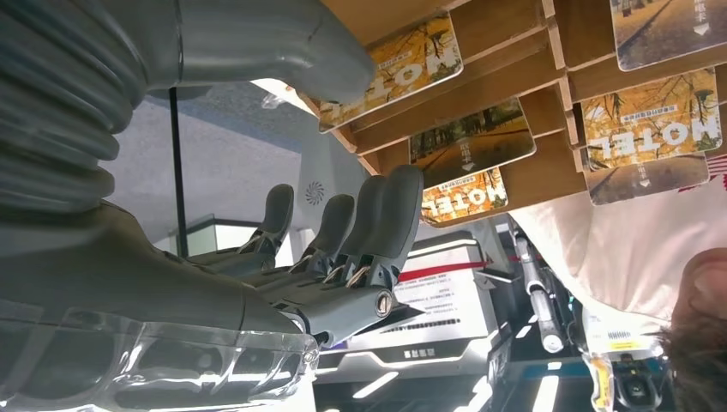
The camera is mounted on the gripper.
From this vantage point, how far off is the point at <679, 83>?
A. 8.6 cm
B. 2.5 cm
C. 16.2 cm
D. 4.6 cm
C. 16.2 cm
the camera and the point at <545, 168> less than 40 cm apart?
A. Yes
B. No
A. Yes
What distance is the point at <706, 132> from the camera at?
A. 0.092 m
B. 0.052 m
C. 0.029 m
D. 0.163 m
D. 0.163 m
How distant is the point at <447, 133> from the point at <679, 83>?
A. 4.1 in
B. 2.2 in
A. 4.1 in
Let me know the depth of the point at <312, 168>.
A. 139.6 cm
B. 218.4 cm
A. 139.6 cm
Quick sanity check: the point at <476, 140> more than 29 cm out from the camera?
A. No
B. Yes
A. No
